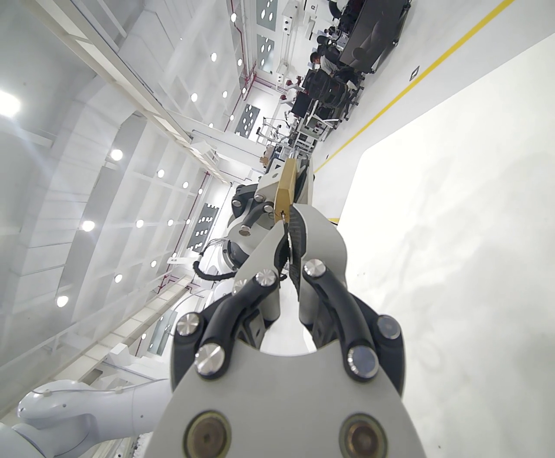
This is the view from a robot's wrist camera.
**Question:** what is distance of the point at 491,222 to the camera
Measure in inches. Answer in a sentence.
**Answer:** From where the picture was taken, the point at 491,222 is about 8.3 inches away.

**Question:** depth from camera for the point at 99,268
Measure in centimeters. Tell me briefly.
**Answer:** The point at 99,268 sits 412.4 centimeters from the camera.

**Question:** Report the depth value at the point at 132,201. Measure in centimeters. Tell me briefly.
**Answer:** The point at 132,201 is at a depth of 448.5 centimeters.

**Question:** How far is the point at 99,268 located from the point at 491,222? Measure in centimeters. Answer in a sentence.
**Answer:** The direct distance between the point at 99,268 and the point at 491,222 works out to 571.6 centimeters.

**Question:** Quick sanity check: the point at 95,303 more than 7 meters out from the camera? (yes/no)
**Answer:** no

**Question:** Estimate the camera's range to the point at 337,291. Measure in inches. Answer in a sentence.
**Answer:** Measured from the camera, the point at 337,291 is 3.0 inches away.

